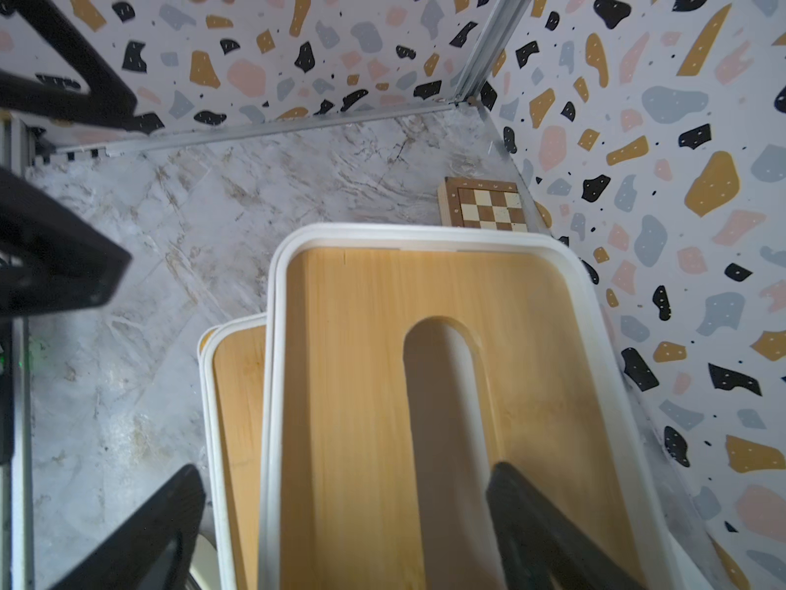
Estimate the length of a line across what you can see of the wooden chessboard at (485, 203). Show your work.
Real size ≈ 12.7 cm
Edge pixels: (439, 200), (521, 206)
Apparent size = √((521 - 439)² + (206 - 200)²) = 82 px
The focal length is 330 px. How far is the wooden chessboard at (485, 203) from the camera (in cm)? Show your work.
Depth = focal length · real size / apparent size = 330 · 12.7 / 82 = 51.1 cm
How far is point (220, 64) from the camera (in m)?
0.47
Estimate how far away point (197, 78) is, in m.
0.48
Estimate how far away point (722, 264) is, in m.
0.37
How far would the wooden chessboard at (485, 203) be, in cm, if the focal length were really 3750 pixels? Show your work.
Depth = focal length · real size / apparent size = 3750 · 12.7 / 82 = 580.8 cm
